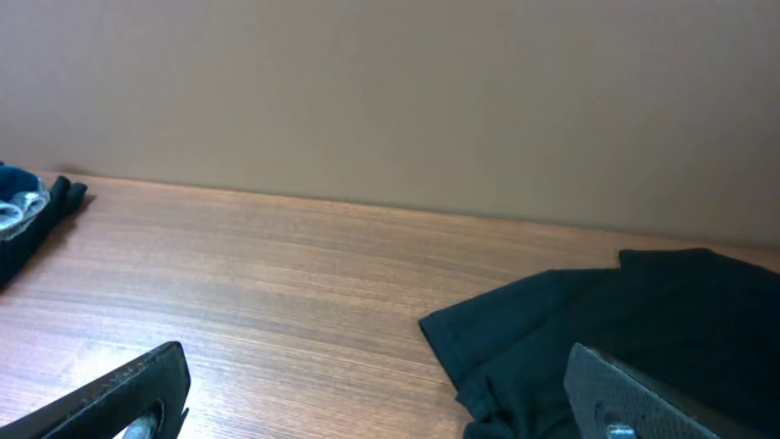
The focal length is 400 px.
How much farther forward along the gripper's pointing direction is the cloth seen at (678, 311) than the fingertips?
10.5 inches or so.
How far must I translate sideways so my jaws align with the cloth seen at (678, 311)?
Approximately 12.1 inches right.
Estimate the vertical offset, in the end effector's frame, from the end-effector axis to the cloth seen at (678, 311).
It's 7.5 inches down in the gripper's frame.
